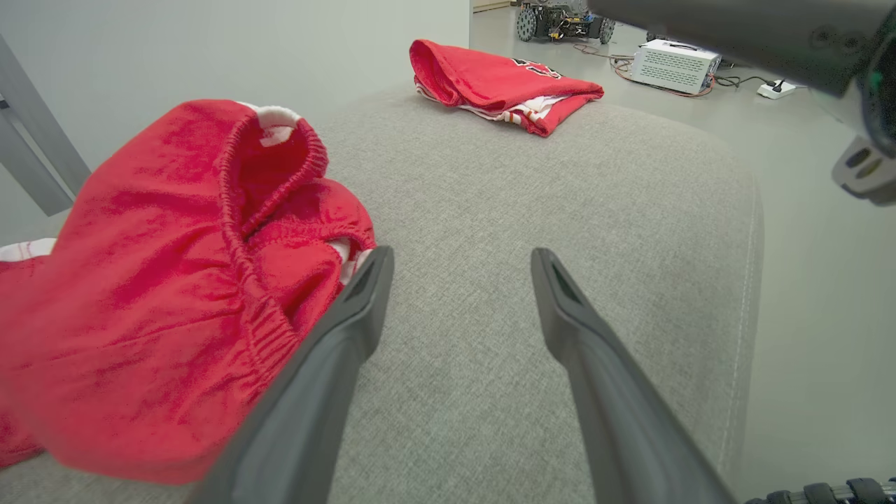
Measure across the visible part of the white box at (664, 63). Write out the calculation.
Physical span ≈ 36.2 cm
Endpoints: (634, 55), (712, 76)
Apparent span = √((712 − 634)² + (76 − 55)²) = 81 px
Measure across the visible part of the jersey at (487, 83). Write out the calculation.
Physical span ≈ 20.4 cm
Endpoints: (410, 58), (574, 111)
Apparent span = √((574 − 410)² + (111 − 58)²) = 172 px
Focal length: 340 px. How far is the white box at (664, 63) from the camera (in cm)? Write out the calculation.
Distance from the camera = focal length × physical span / apparent span = 340 × 36.2 / 81 = 152.0 cm
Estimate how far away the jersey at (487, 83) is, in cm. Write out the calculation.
Distance from the camera = focal length × physical span / apparent span = 340 × 20.4 / 172 = 40.3 cm
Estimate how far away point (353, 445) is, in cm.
13.3
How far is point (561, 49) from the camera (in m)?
2.332
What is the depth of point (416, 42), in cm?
39.8
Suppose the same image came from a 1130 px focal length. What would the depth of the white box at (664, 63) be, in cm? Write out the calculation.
Distance from the camera = focal length × physical span / apparent span = 1130 × 36.2 / 81 = 505.0 cm
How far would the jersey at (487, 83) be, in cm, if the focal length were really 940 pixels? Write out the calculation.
Distance from the camera = focal length × physical span / apparent span = 940 × 20.4 / 172 = 111.5 cm
